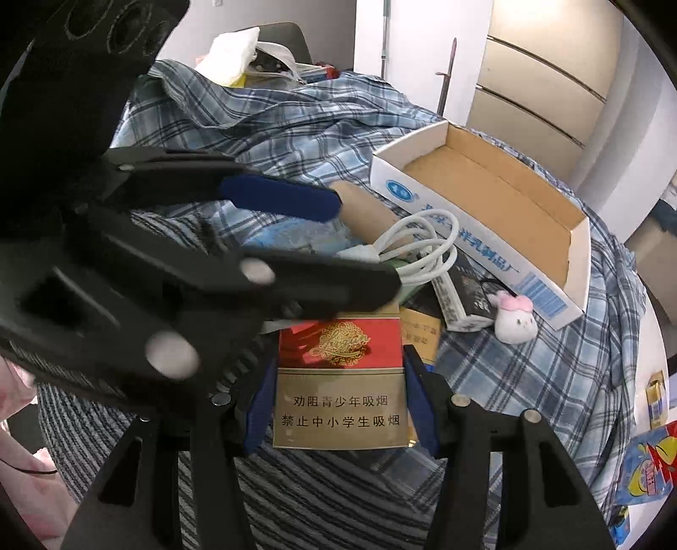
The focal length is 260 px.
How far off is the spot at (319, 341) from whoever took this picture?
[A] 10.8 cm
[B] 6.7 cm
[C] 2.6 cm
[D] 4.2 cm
[A]

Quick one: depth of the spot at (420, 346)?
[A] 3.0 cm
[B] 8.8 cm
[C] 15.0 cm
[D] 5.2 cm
[C]

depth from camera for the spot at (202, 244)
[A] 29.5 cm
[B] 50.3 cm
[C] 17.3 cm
[C]

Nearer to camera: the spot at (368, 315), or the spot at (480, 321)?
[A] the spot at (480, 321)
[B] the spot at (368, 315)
[B]

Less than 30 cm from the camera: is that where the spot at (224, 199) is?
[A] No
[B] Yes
[B]

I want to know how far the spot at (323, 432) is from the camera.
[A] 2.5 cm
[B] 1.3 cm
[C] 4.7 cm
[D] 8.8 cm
[D]

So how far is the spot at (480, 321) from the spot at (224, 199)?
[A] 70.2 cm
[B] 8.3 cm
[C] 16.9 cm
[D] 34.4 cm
[C]

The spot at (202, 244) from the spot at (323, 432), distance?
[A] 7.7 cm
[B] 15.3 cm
[B]

